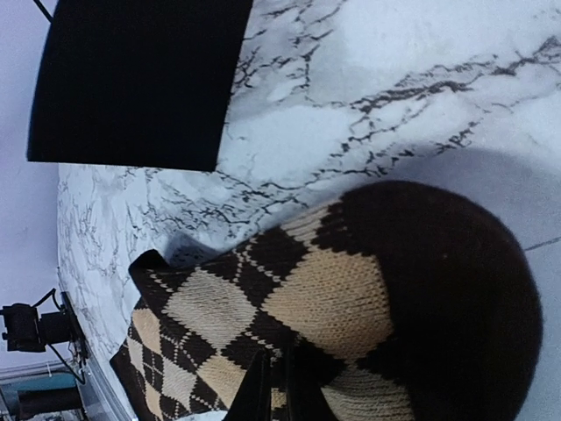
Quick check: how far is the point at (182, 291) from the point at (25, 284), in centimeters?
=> 75.9 centimetres.
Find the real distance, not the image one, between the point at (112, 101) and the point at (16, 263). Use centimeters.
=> 75.9 centimetres.
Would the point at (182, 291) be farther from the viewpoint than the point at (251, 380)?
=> Yes.
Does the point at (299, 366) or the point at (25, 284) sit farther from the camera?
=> The point at (25, 284).
